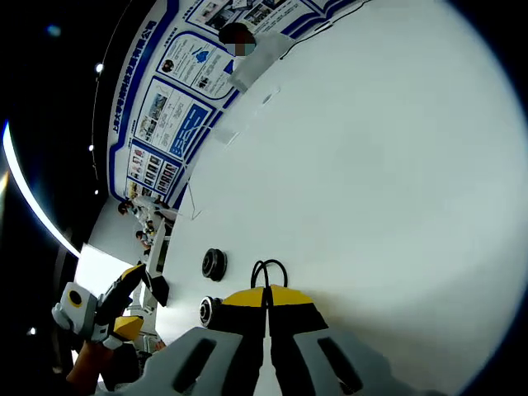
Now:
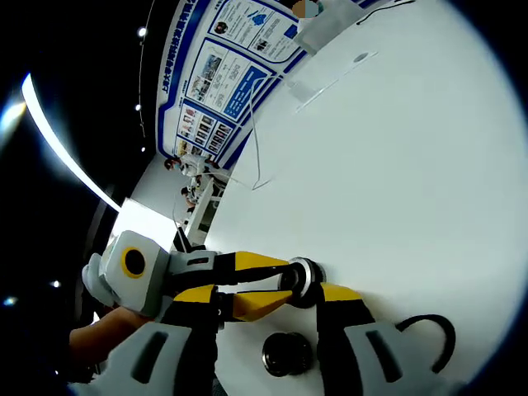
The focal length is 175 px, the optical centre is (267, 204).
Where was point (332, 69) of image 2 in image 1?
[249, 111]
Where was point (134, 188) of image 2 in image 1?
[91, 233]
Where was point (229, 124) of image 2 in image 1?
[175, 163]
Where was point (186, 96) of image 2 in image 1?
[134, 137]
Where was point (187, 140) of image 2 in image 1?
[137, 181]
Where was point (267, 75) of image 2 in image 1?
[208, 112]
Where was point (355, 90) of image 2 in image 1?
[255, 131]
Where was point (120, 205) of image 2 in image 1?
[79, 250]
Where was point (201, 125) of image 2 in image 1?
[149, 166]
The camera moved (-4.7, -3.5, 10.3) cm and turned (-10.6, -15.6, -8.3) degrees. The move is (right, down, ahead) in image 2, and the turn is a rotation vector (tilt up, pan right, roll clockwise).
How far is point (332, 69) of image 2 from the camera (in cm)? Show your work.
Match in image 1: (249, 111)
Lens distortion: too large to triangulate
Depth by eye ≈ 33.0 cm
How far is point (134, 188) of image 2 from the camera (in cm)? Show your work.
Match in image 1: (91, 233)
Lens distortion: too large to triangulate
Depth by eye ≈ 349.3 cm
